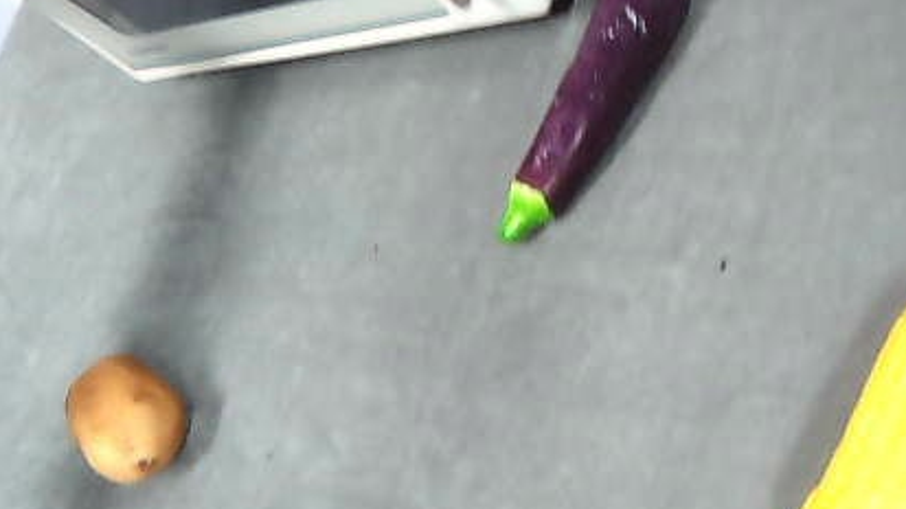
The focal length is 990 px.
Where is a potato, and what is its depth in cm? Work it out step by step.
Position in the image: (126, 417)
Edges: (81, 375), (170, 464)
Span in the image = sqrt((170 - 81)**2 + (464 - 375)**2) = 126 px
True span ~ 7.8 cm
Distance = focal length * true span / span in the image = 990 * 7.8 / 126 = 61.3 cm
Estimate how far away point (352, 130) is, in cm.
63.0
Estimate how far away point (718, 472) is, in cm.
42.6
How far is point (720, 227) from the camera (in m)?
0.466
